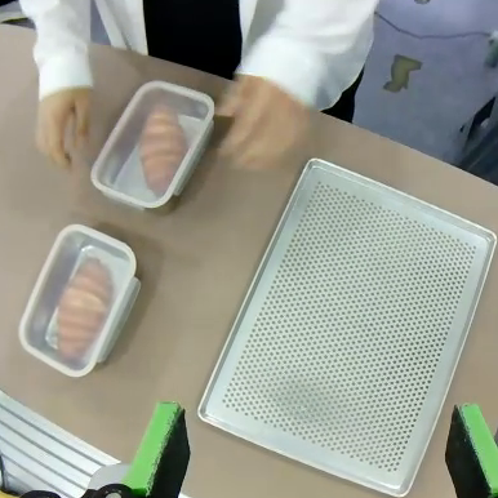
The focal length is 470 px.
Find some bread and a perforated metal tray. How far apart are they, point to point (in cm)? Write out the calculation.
Bread: pixel (164, 142), depth ≈ 67.4 cm
Perforated metal tray: pixel (336, 368), depth ≈ 62.9 cm
Gap in the image plane ≈ 42.3 cm
Depth gap = 67.4 − 62.9 = 4.5 cm
Total distance = √(gap in the image plane² + depth gap²) = √(42.3² + 4.5²) = 42.5 cm
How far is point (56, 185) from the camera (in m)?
0.659
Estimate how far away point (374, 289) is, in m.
0.653
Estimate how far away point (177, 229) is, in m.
0.656
